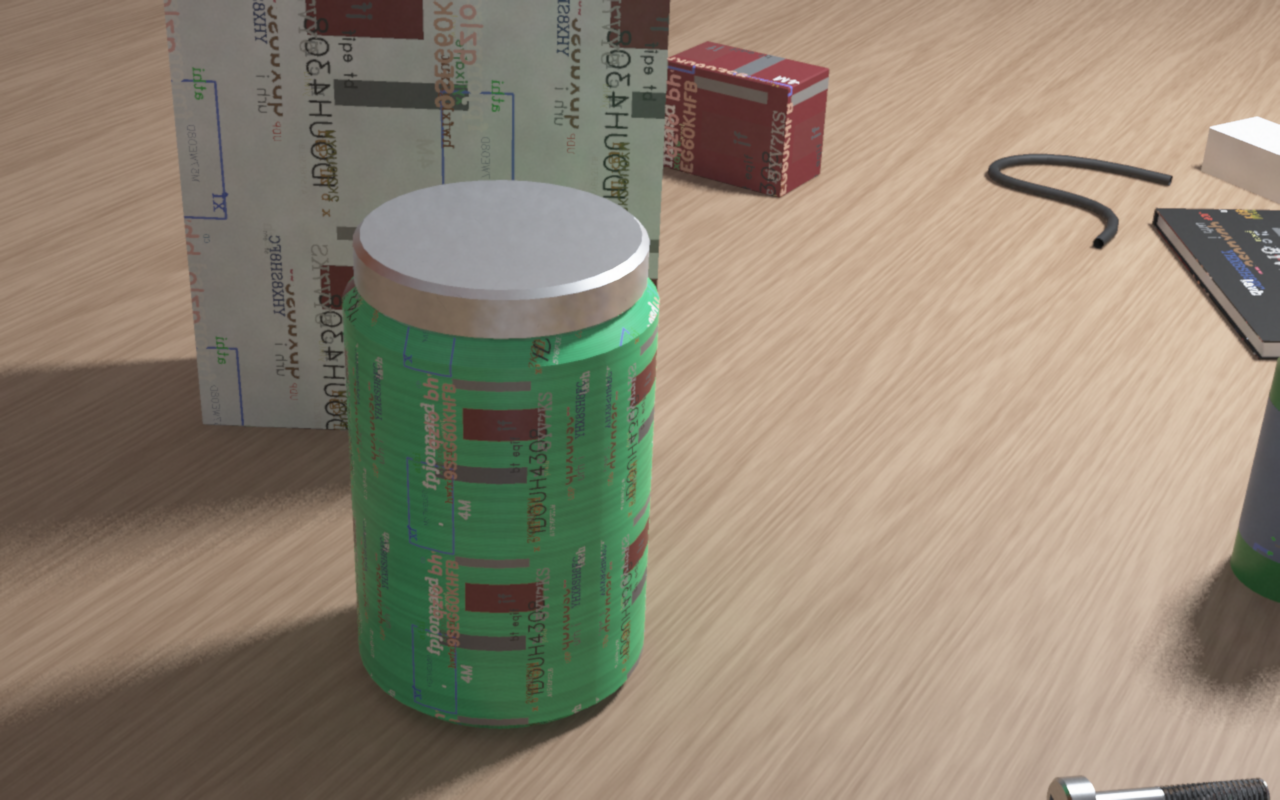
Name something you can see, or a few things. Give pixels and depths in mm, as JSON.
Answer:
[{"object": "jar", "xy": [500, 448], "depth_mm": 468}]

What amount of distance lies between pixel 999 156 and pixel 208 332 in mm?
496

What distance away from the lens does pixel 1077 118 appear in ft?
3.410

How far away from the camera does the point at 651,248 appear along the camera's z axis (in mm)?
636

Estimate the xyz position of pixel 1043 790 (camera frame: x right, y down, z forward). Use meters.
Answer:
(0.117, 0.113, 0.505)

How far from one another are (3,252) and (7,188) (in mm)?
83

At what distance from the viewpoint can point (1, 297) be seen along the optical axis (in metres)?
0.769

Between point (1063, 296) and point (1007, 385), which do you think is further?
point (1063, 296)

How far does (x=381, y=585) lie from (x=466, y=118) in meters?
0.188

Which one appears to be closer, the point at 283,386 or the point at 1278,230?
the point at 283,386

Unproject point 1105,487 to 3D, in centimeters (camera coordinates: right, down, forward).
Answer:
(17.5, 3.3, 65.8)

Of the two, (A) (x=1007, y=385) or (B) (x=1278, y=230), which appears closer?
(A) (x=1007, y=385)

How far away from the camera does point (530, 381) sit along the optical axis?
46.0cm

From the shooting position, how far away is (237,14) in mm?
598

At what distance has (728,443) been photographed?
67.8cm

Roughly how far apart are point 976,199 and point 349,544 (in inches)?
17.51

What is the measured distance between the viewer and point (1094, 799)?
475mm

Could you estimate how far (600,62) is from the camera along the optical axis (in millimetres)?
604
